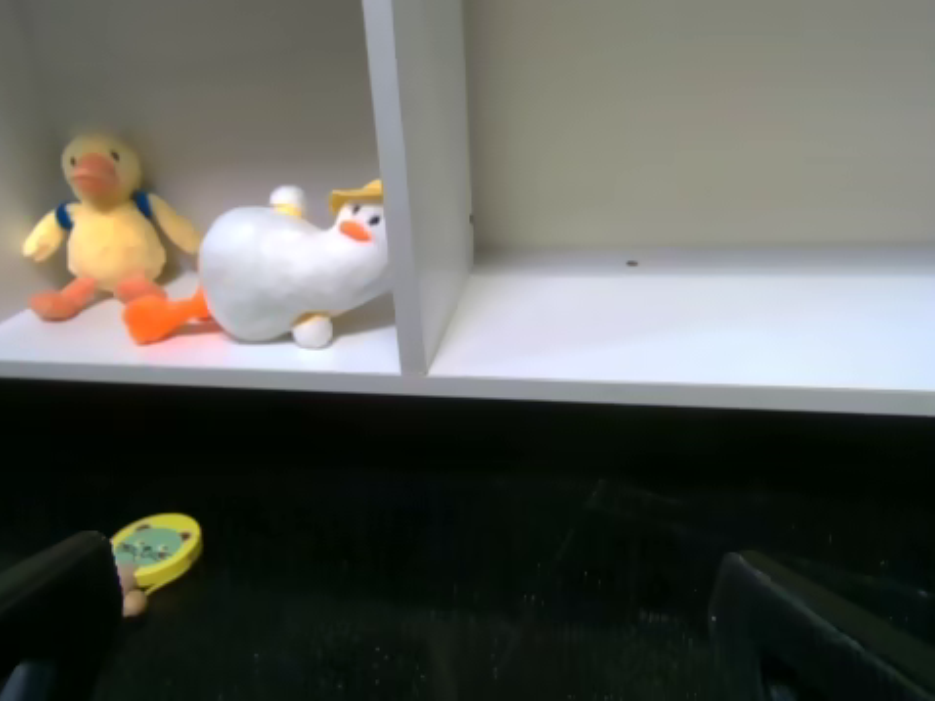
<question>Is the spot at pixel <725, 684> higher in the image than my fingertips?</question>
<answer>Nope.</answer>
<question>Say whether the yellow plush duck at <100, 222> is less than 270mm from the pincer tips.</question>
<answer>Nope</answer>
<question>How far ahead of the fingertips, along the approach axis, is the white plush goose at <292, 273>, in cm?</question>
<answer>Estimated 23.7cm.</answer>
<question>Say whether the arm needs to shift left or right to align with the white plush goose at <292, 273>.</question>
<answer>Left.</answer>
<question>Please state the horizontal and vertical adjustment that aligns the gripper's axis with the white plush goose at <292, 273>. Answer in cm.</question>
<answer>It's 7.2cm to the left and 4.6cm down in the gripper's frame.</answer>
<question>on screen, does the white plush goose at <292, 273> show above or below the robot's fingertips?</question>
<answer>The white plush goose at <292, 273> appears above the robot's fingertips in the picture.</answer>
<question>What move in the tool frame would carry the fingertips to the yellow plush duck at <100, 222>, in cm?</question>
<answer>The hand-frame displacement from the fingertips to the yellow plush duck at <100, 222> is 22.7cm to the left, 5.3cm down and 34.8cm forward.</answer>
